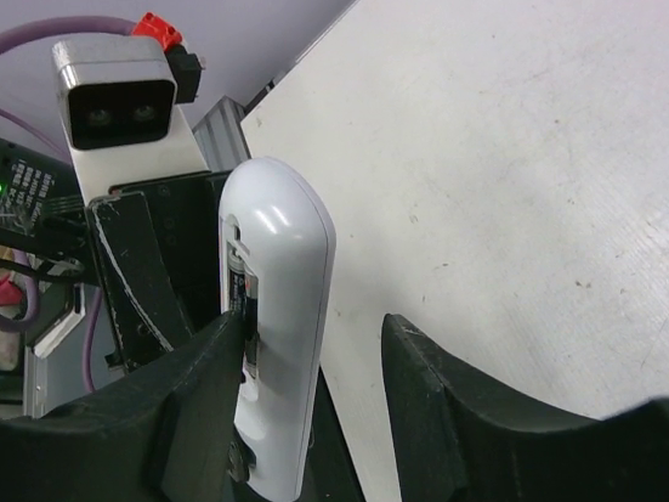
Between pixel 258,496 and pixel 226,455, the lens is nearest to pixel 226,455.
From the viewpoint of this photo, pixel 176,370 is nine centimetres away.
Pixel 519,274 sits thirty-four centimetres from the camera.
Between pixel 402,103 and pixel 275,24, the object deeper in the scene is pixel 275,24.
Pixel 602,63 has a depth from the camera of thirty-five centimetres.
